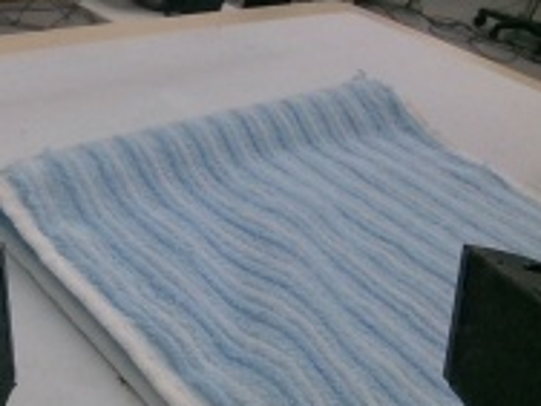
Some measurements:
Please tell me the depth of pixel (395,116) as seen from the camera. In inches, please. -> Approx. 15.6 in.
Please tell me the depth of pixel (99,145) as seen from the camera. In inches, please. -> Approx. 10.4 in.
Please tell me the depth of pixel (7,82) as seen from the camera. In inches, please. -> Approx. 13.6 in.
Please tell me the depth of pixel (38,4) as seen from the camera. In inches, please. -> Approx. 91.7 in.
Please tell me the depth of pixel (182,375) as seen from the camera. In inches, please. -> Approx. 7.9 in.
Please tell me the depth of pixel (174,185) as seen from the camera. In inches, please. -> Approx. 11.4 in.
